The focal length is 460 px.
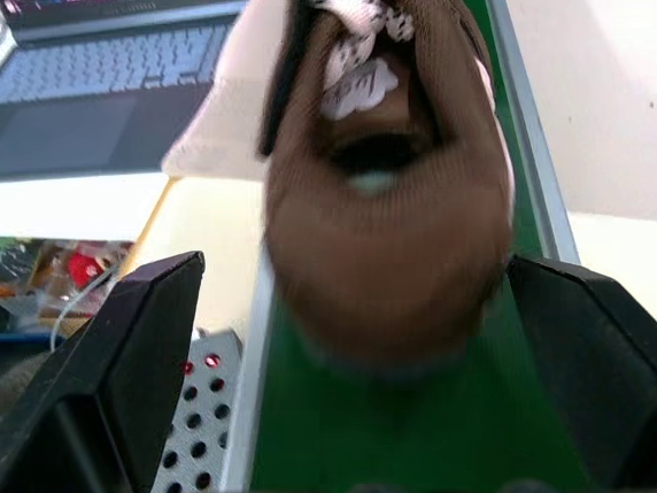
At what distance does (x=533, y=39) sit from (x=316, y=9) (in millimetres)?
238

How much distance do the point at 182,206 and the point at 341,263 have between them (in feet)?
0.593

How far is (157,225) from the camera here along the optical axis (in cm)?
24.1

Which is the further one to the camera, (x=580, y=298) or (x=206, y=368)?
(x=206, y=368)

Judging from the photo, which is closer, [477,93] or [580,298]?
[580,298]

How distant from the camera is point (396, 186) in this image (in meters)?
0.093

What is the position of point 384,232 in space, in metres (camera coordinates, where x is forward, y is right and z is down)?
(0.085, 0.010, -0.003)

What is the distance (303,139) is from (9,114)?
1.550 feet

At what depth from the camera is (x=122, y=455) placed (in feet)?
0.209

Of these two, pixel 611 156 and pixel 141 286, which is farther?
pixel 611 156

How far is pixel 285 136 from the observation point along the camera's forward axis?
0.105 metres

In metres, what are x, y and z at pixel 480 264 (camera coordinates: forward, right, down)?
(0.089, 0.030, 0.004)

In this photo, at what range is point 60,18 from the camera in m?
0.465

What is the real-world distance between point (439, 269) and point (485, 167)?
24 mm

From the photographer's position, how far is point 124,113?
40.8 cm

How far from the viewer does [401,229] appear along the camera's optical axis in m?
0.085

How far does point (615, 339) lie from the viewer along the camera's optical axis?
2.73 inches

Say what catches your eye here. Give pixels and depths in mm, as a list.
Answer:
- dark-brown shoe (383,199): 91 mm
